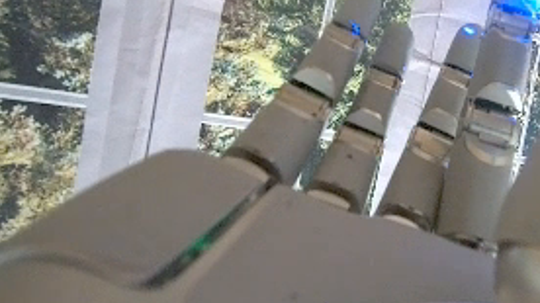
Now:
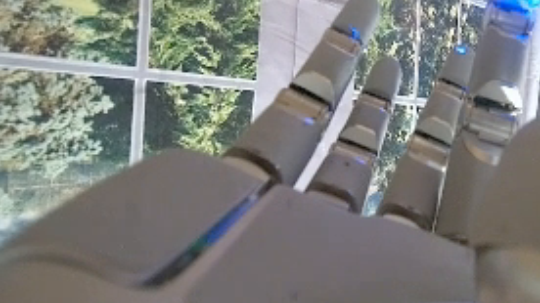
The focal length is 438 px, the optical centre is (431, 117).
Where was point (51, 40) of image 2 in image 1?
[250, 105]
